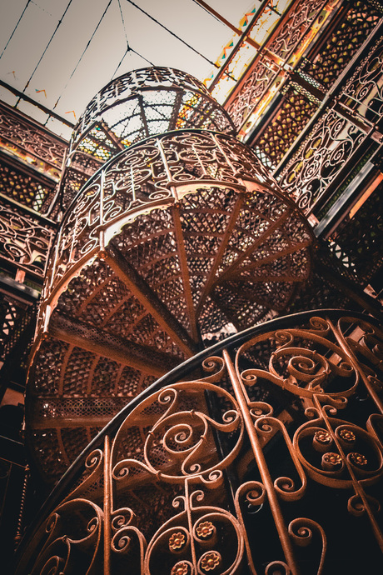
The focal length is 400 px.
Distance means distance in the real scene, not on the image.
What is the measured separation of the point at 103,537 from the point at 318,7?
7.56m

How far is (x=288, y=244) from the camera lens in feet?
13.7

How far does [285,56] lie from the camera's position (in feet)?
22.1

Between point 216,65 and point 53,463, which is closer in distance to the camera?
point 53,463

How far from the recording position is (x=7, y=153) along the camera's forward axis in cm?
629

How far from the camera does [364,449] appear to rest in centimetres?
336

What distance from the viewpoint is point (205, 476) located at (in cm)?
182

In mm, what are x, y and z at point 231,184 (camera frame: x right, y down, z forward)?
(360, -916, 3541)

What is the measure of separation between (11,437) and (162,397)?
2.41 meters

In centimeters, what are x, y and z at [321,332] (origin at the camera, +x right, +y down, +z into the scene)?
(81, 28, 248)

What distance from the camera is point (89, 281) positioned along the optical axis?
12.3ft

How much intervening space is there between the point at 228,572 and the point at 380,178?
385 cm

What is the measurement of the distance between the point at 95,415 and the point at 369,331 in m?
2.47

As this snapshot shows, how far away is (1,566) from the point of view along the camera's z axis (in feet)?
9.78

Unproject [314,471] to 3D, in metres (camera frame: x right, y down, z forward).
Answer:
(0.51, 0.76, 1.65)

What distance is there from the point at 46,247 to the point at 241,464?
3.51m

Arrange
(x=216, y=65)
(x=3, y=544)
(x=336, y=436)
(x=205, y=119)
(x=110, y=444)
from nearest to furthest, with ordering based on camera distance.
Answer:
(x=336, y=436) < (x=110, y=444) < (x=3, y=544) < (x=205, y=119) < (x=216, y=65)

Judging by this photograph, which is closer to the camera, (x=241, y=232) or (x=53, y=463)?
(x=53, y=463)

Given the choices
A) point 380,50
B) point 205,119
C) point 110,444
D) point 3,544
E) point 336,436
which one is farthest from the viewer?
point 205,119

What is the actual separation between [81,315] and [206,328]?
1771 millimetres

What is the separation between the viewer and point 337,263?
421 cm

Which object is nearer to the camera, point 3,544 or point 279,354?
point 279,354

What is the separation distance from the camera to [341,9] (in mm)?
5980
